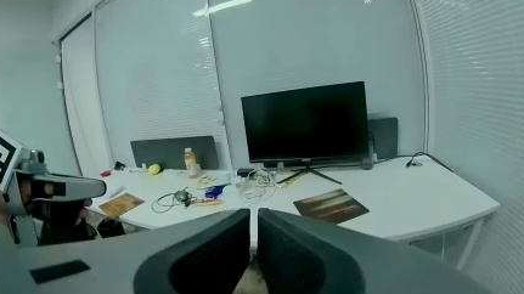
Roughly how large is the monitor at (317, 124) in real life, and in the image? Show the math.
True size ≈ 59.7 cm
Opposite edges: (246, 132), (366, 119)
Apparent size = sqrt((366 - 246)^2 + (132 - 119)^2) = 121 px
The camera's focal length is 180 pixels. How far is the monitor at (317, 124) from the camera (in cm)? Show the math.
Distance = focal length * true size / apparent size = 180 * 59.7 / 121 = 88.8 cm
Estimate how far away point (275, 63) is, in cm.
102.3
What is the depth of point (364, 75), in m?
0.92
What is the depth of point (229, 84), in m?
1.11
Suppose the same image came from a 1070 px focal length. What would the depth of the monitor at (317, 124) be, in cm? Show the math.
Distance = focal length * true size / apparent size = 1070 * 59.7 / 121 = 527.9 cm
